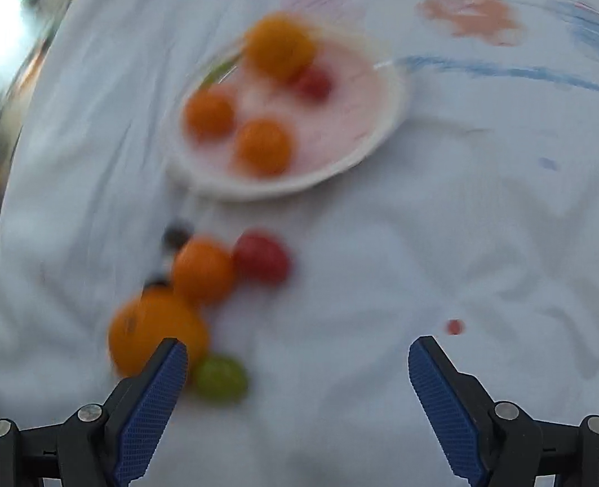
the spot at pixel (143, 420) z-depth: 77 mm
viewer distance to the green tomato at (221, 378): 179 mm
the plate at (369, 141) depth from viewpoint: 218 mm
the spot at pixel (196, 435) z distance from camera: 180 mm
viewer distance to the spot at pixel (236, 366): 185 mm
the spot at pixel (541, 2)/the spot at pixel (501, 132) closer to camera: the spot at pixel (501, 132)
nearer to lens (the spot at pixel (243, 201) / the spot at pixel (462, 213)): the spot at pixel (462, 213)
